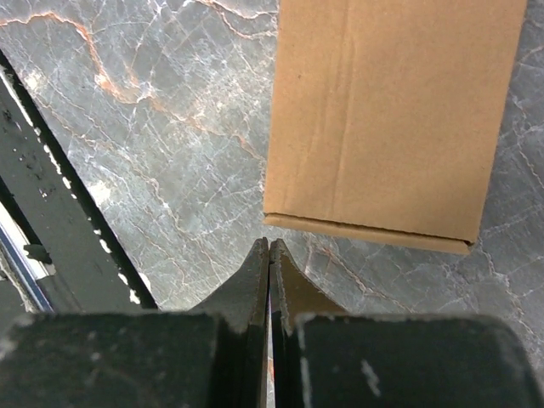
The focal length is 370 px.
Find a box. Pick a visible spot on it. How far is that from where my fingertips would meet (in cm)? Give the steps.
Where the fingertips would meet: pixel (269, 246), depth ≈ 15.0 cm
Box: pixel (393, 67), depth ≈ 12.9 cm
Forward = object depth − fingertip depth = 12.9 − 15.0 = -2.1 cm
Right of the fingertips ≈ 4.4 cm
Down from the fingertips ≈ -6.5 cm
Total distance = √(forward² + right² + down²) = √((-2.1)² + 4.4² + (-6.5)²) = 8.1 cm
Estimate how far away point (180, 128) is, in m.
0.18
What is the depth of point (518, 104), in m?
0.14
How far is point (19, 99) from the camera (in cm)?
20.2
